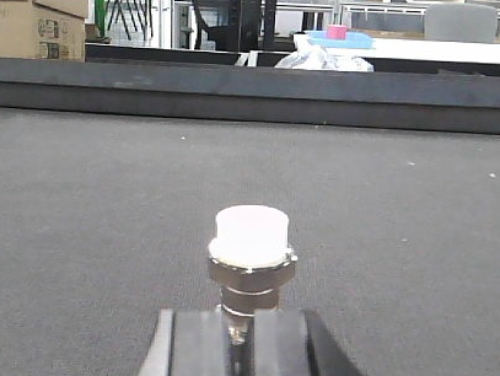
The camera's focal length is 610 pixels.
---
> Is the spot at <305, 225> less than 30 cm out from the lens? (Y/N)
N
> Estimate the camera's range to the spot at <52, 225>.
I'd say 54.1 cm.
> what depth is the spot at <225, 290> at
Close to 26.3 cm.
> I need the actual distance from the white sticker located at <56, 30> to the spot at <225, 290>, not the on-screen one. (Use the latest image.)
Just about 85.6 cm.
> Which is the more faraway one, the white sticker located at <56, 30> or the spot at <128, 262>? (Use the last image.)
The white sticker located at <56, 30> is deeper.
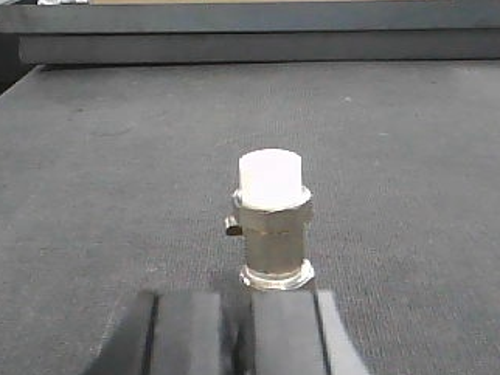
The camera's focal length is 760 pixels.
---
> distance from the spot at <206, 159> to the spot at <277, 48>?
30.8 cm
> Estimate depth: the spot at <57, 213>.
About 56.4 cm from the camera.
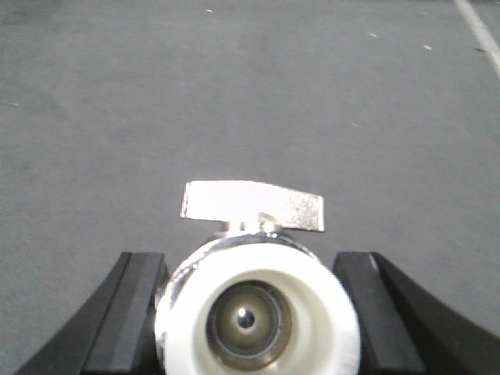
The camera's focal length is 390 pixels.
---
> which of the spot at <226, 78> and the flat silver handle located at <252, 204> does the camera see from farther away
The spot at <226, 78>, I'd say.
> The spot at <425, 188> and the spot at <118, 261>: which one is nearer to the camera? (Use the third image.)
I'd say the spot at <118, 261>.
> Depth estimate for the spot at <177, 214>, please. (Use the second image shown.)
The depth is 55.4 cm.
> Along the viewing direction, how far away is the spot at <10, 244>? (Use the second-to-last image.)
Close to 52.2 cm.
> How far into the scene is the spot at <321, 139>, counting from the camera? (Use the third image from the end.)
Approximately 84.5 cm.
